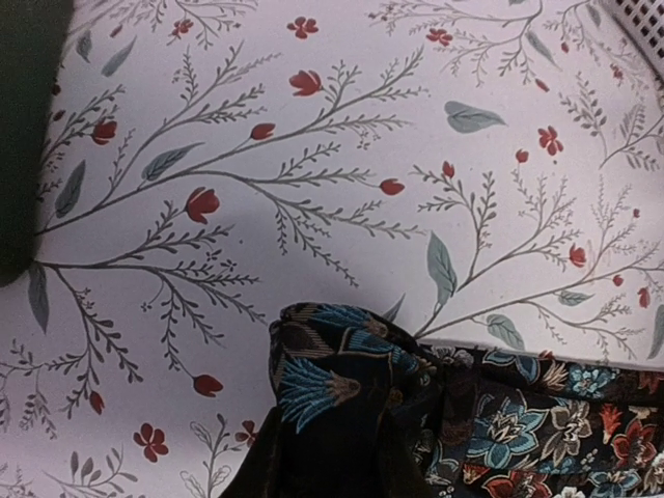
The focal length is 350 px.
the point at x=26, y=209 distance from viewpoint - 0.131 metres.
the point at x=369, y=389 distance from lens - 0.074 metres.
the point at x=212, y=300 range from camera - 0.135 metres.
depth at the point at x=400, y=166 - 0.147 metres.
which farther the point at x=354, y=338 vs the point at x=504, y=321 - The point at x=504, y=321.
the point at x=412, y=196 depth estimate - 0.145 metres.
